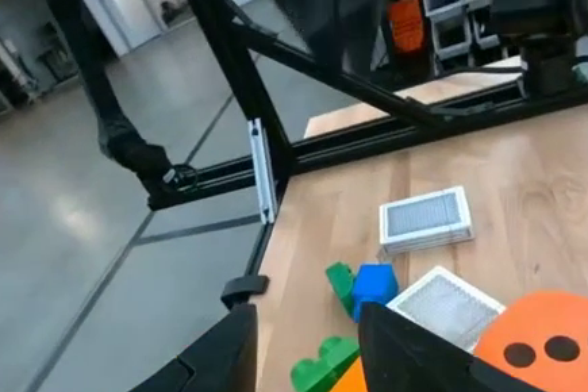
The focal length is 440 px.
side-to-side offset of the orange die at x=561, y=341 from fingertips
About 15.9 cm right, I think.
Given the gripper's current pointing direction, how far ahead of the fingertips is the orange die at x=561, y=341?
Around 11.5 cm to go.
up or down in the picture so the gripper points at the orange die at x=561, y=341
Down from the camera's view.
